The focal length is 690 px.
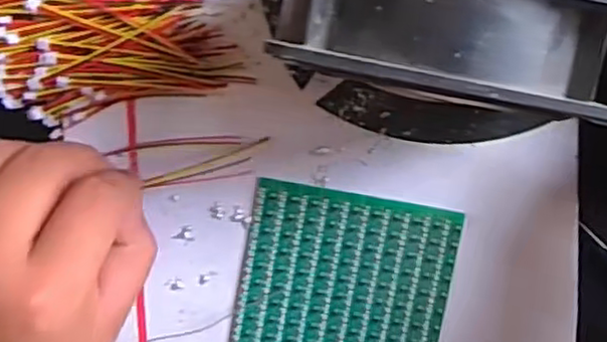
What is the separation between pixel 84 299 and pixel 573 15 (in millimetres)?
199

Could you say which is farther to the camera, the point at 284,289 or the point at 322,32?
the point at 284,289

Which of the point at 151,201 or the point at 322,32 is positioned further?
the point at 151,201

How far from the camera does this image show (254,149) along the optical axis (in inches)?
12.86

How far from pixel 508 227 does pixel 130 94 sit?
188 millimetres

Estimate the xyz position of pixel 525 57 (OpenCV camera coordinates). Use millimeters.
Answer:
(70, -36, 214)

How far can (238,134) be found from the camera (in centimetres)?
32.5

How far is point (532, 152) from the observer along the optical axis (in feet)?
1.07

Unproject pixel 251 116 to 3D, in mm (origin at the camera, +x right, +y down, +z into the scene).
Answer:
(-23, -26, 325)

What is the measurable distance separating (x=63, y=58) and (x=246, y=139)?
8.6cm

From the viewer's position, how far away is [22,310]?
0.807 ft

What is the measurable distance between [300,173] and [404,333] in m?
0.09

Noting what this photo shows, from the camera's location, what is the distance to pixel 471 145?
0.33 m

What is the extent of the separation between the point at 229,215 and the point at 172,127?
4.9 cm

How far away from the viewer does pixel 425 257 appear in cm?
33.2

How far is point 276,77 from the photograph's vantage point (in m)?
0.32

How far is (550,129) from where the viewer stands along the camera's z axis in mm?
324

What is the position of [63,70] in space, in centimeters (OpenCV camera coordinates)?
(-10.2, -4.3, 30.6)

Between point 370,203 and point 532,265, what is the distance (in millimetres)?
86

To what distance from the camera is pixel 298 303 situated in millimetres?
335
